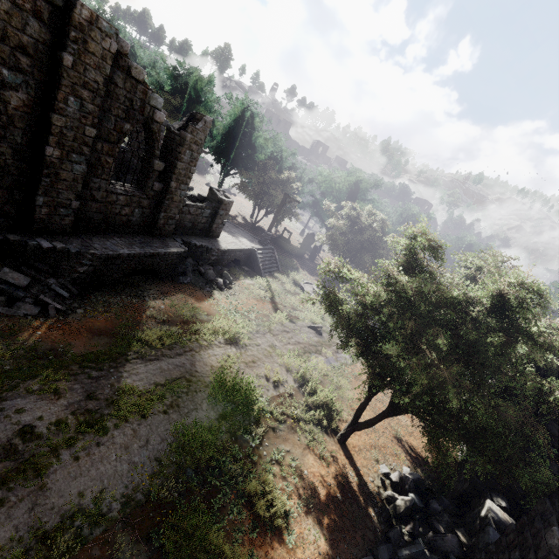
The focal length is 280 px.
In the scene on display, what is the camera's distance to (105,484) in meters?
5.52

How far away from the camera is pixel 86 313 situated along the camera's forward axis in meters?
9.59

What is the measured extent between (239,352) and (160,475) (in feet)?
19.4

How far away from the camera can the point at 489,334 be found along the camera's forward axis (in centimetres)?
636

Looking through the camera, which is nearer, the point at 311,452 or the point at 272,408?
the point at 311,452

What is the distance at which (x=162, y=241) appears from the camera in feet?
48.0

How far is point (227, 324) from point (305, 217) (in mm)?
63433

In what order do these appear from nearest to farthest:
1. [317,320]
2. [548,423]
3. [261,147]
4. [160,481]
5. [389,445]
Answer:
1. [160,481]
2. [548,423]
3. [389,445]
4. [317,320]
5. [261,147]

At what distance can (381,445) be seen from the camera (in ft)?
35.6

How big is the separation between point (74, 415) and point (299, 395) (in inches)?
293

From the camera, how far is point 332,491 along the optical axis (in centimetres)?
800

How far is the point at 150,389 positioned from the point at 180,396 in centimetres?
86

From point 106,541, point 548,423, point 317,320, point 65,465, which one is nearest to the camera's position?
point 106,541

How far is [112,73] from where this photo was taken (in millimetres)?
9398

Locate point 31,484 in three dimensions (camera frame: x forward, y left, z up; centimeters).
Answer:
(495, 440, -363)

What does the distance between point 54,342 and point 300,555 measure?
8.27 meters

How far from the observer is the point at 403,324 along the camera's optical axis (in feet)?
22.9

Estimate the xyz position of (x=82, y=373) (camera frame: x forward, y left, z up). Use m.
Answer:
(7.39, 5.21, -2.48)

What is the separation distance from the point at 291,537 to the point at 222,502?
177 centimetres

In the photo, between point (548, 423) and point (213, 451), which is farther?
point (548, 423)

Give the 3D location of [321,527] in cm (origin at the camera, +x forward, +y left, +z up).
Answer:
(694, -105, -615)

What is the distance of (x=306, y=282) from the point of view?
2559cm

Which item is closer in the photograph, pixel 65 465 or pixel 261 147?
pixel 65 465
